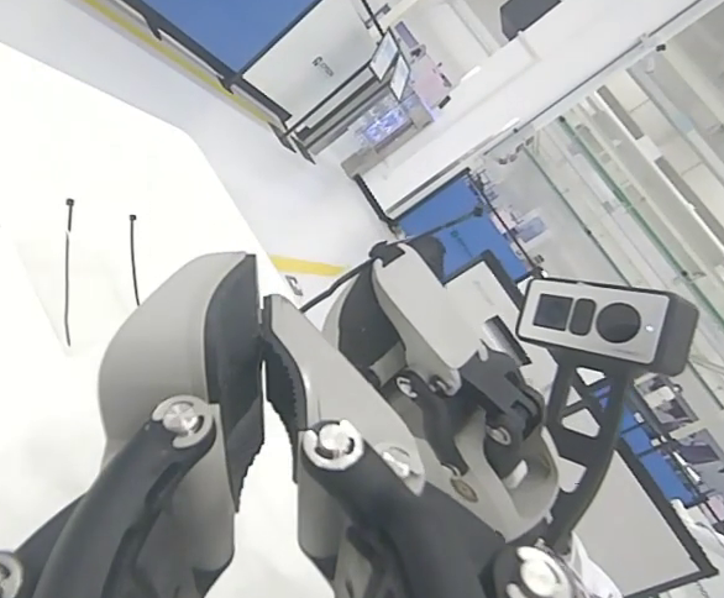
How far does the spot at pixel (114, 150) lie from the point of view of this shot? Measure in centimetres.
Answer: That's 52.0 centimetres.
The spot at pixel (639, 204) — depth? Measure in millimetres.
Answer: About 4863 millimetres.
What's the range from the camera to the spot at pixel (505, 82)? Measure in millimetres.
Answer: Depth: 3205 millimetres.
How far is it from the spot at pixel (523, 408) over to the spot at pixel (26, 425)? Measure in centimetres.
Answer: Close to 24.5 centimetres.
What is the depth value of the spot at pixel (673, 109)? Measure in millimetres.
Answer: Somewhere near 4494 millimetres.
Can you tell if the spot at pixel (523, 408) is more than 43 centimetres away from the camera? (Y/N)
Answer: N
